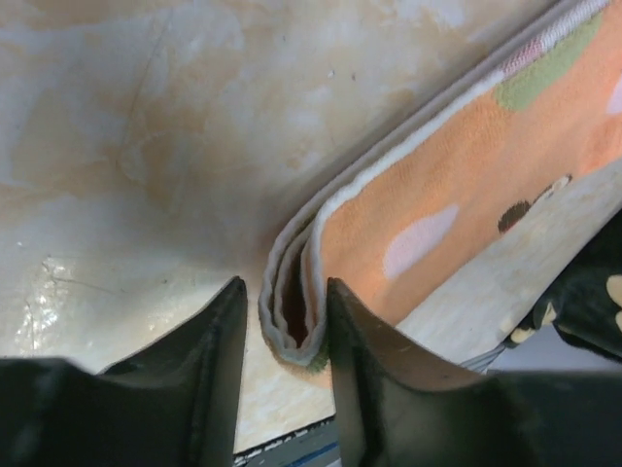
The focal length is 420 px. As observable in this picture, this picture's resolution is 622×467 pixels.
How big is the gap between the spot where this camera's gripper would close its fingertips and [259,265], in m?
0.016

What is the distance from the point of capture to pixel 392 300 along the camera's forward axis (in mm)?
225

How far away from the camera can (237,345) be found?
103 millimetres

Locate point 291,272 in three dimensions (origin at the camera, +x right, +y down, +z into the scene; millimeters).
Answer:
(-7, 14, 148)

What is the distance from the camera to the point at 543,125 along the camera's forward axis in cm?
20.1

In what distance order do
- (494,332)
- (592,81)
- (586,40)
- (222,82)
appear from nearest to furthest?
(222,82) → (586,40) → (592,81) → (494,332)

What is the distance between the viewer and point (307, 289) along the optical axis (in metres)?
0.148

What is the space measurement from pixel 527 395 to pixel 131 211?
10.0 centimetres

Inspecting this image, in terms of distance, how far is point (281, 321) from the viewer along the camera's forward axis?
5.70 inches

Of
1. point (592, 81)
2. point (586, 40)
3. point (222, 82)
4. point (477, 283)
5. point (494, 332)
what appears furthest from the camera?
point (494, 332)

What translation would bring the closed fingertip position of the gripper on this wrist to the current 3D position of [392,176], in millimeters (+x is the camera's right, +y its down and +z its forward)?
(39, -40, 8)

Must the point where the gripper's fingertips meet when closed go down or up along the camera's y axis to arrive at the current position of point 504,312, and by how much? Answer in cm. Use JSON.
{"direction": "down", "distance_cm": 8.4}

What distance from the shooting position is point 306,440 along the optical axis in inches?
14.69

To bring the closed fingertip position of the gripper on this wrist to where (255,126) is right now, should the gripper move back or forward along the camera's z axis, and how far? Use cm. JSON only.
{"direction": "back", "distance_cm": 3.4}

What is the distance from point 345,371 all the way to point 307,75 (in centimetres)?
7.8

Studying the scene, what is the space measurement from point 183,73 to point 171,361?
6.2cm

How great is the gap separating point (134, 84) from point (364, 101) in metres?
0.074

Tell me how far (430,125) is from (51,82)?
120mm

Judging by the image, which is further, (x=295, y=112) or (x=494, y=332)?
(x=494, y=332)

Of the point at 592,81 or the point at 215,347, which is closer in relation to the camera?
the point at 215,347

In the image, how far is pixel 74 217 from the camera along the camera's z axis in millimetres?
99

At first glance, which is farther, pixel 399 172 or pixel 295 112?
pixel 399 172

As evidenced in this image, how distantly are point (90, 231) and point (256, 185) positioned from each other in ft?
0.162

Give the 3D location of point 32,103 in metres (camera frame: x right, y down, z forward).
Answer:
(-0.054, -0.025, 0.078)

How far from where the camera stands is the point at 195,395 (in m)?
0.060

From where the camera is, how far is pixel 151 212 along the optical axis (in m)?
0.112

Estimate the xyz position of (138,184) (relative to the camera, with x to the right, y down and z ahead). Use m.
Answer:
(-0.044, -0.012, 0.104)
